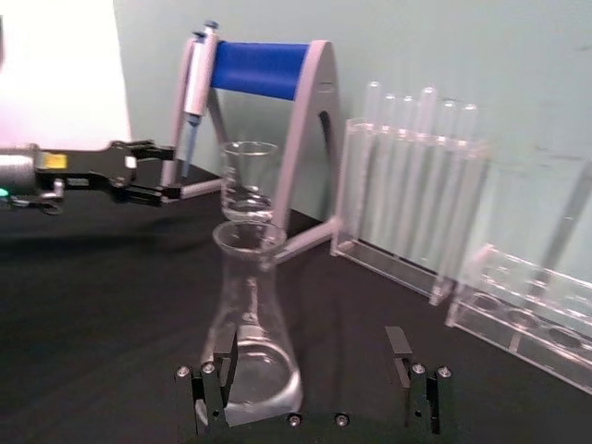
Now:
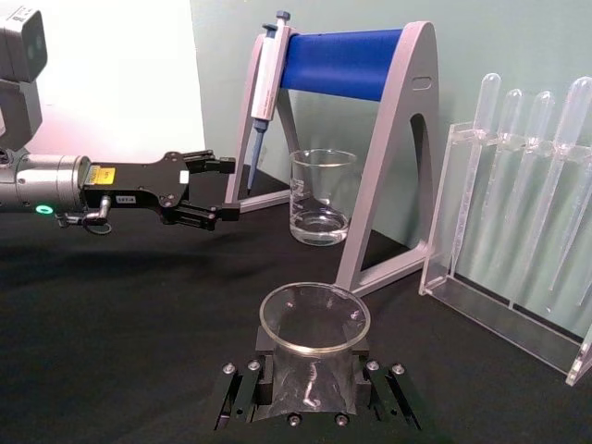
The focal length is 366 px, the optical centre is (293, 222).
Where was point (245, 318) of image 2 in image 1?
[190, 281]
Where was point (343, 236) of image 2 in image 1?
[269, 216]
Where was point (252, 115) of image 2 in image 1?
[186, 110]
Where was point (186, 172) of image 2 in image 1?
[132, 158]
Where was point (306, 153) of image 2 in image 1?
[234, 144]
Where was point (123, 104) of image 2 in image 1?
[42, 97]
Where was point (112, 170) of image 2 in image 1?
[62, 156]
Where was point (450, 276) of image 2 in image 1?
[355, 240]
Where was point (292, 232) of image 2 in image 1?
[225, 215]
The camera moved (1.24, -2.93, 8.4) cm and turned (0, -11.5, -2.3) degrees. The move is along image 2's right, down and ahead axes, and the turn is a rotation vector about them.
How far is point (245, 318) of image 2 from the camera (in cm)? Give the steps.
In image 1: (190, 281)
Lens distortion: small
With the camera's turn undone = (190, 281) rotated by (0, 11.5, 2.3) degrees = (264, 276)
Disparity in y = 276 - 318 = -42 px
Pixels from centre = 276 - 222 = 54 px
Depth = (focal length * move down - pixels from centre * move ahead) / disparity = (366 * (-2.93) - 54 * 8.4) / (-42) = (-1072.38 - 453.6) / (-42) = -1525.98 / (-42) = 36.3 cm
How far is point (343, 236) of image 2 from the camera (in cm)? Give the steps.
In image 1: (269, 216)
Lens distortion: small
With the camera's turn undone = (269, 216) rotated by (0, 11.5, 2.3) degrees = (343, 216)
Disparity in y = 216 - 236 = -20 px
Pixels from centre = 216 - 222 = -6 px
Depth = (focal length * move down - pixels from centre * move ahead) / disparity = (366 * (-2.93) - (-6) * 8.4) / (-20) = (-1072.38 - (-50.4)) / (-20) = -1021.98 / (-20) = 51.1 cm
